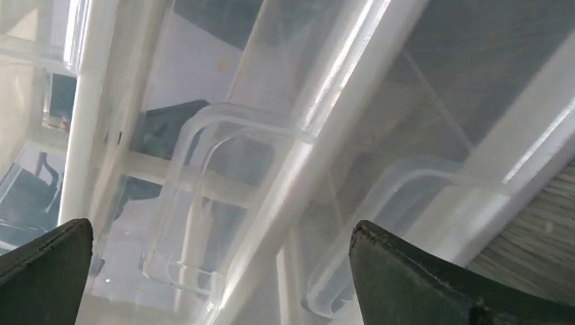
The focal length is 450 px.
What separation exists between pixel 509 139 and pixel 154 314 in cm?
13.6

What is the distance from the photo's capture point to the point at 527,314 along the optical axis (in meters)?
0.075

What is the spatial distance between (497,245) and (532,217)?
15 millimetres

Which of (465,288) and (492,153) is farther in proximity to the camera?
(492,153)

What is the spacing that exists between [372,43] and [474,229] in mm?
79

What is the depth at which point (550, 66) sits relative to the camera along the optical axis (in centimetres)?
13.7

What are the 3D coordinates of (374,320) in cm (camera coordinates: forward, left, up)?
(12.8, -2.4, -4.4)

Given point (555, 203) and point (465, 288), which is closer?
point (465, 288)

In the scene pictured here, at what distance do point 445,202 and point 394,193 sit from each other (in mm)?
16

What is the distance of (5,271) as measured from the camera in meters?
0.090

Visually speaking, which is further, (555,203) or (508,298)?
(555,203)

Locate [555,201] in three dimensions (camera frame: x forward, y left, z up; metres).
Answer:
(0.142, -0.079, -0.012)

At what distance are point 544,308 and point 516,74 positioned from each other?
82mm

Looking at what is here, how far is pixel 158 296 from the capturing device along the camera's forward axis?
163 mm

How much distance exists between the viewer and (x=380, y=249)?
12.4cm

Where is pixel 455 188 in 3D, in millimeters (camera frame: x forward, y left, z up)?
(155, -54, -9)

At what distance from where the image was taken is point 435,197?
15.7cm

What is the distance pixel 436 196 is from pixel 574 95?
0.047 meters

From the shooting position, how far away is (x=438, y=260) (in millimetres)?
110

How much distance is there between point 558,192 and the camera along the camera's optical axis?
142 millimetres

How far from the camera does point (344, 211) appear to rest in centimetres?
16.6
